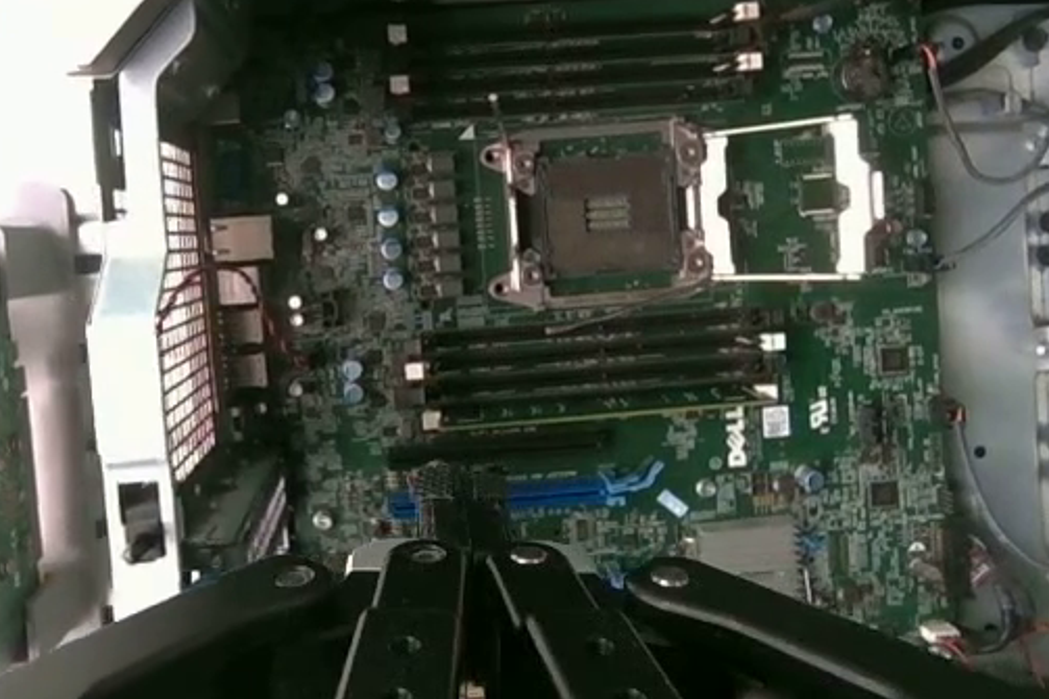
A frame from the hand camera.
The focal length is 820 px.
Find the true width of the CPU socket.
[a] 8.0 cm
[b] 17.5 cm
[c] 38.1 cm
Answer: [a]
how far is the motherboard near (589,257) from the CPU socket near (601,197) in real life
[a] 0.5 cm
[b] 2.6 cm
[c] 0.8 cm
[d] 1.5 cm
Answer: [b]
